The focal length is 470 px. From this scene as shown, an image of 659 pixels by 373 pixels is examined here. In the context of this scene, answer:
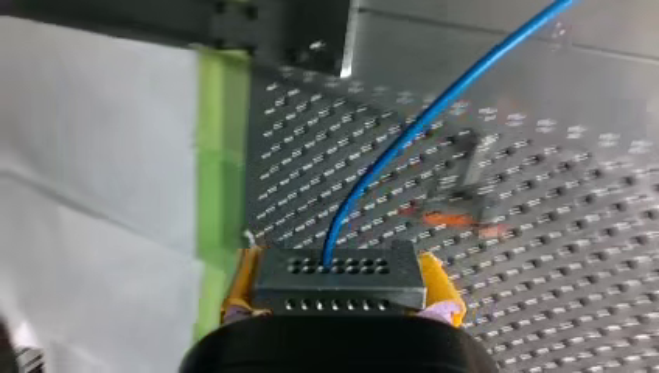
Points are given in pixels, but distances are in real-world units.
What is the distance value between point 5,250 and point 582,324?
2.193 ft

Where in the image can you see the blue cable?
(411,135)

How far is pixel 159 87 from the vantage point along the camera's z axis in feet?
1.418

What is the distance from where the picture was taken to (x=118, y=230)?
51.3 cm

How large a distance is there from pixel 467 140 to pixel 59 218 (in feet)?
1.517

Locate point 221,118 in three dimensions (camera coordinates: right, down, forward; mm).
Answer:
(-98, -72, 418)

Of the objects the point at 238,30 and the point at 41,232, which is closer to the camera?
the point at 238,30

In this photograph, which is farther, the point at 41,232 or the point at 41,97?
the point at 41,232

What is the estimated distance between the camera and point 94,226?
526 millimetres

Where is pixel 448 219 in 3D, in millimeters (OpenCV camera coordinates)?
(93, 16, 374)

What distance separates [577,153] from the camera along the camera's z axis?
326mm

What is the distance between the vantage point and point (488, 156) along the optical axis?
1.139 ft

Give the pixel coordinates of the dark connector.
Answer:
(338, 280)

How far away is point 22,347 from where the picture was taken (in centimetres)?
69.1

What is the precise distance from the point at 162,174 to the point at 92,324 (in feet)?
0.887

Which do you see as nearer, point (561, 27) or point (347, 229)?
point (561, 27)

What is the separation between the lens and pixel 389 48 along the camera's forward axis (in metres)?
0.348

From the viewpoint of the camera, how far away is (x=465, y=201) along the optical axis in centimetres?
36.4

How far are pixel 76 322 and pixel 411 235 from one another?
0.481m
